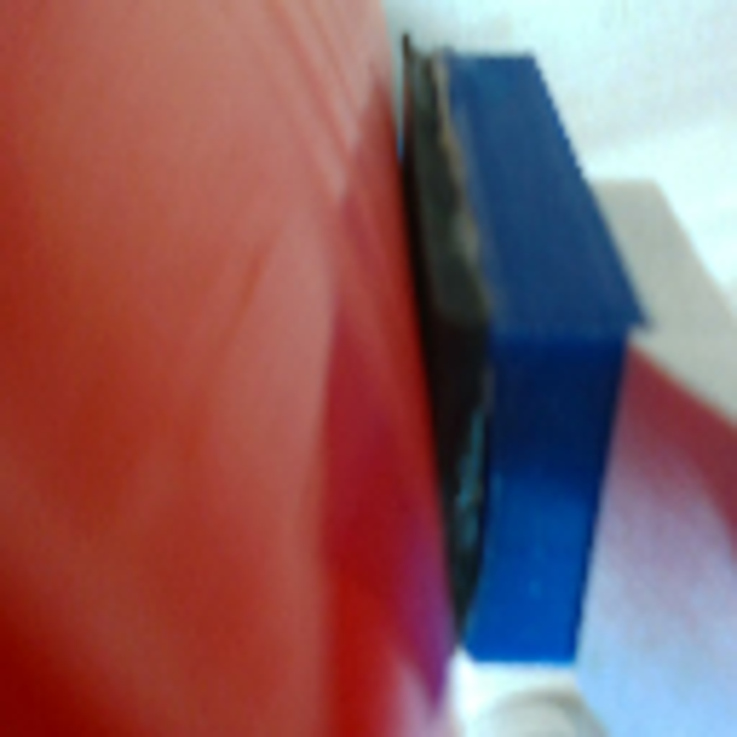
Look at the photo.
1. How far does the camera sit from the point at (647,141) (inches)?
Close to 10in.
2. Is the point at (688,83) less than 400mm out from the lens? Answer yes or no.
Yes.
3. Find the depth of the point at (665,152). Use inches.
Somewhere near 10in.
